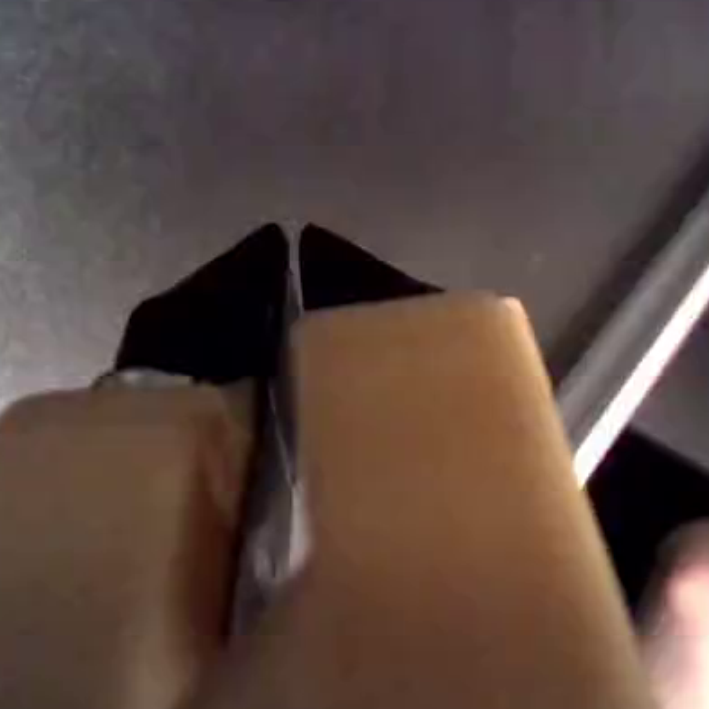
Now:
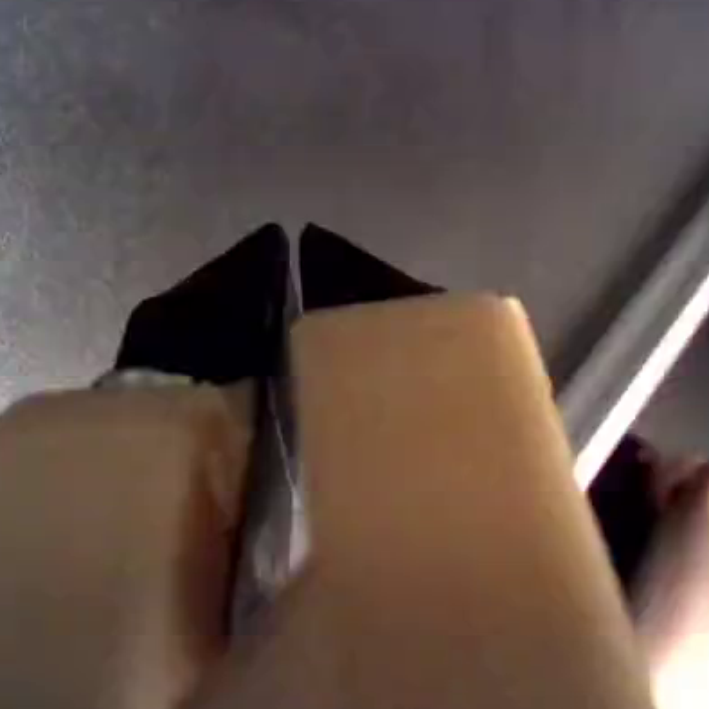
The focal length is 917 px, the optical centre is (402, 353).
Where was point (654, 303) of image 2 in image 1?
[654, 293]
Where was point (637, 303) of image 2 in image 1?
[637, 293]
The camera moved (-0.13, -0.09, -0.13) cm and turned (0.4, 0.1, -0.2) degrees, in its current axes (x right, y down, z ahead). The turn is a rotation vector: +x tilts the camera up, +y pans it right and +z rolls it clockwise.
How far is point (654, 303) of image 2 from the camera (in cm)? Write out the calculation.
Same point in image 1: (654, 293)
Lens distortion: small
With the camera's turn undone = (654, 293) rotated by (-0.4, -0.1, 0.2) degrees = (652, 300)
Disparity in y = 300 - 303 = -3 px, too small to triangulate
Depth ≈ 43.7 cm
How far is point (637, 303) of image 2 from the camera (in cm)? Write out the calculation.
Same point in image 1: (637, 293)
Lens distortion: small
With the camera's turn undone = (637, 293) rotated by (-0.4, -0.1, 0.2) degrees = (635, 300)
Disparity in y = 300 - 303 = -3 px, too small to triangulate
Depth ≈ 43.7 cm
